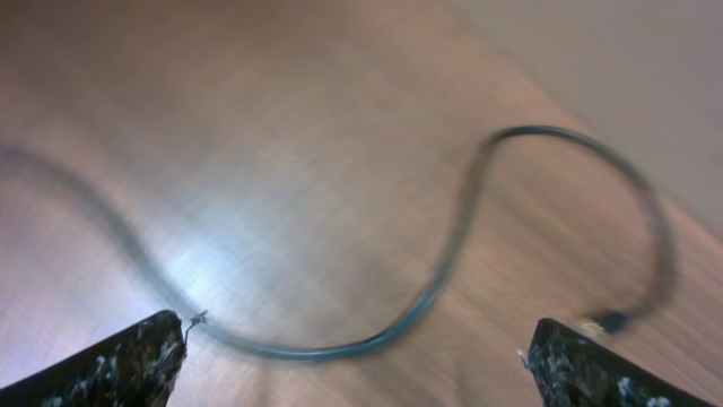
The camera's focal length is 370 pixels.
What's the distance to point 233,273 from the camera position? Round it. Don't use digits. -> twenty-one centimetres
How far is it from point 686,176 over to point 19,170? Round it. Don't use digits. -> forty-five centimetres
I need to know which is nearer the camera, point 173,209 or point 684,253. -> point 173,209
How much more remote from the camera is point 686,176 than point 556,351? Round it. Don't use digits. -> nineteen centimetres
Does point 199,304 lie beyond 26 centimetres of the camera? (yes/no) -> no
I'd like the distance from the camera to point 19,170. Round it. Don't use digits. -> twenty-one centimetres
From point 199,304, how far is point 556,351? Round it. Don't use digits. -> eighteen centimetres
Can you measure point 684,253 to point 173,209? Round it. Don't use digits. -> thirty-eight centimetres
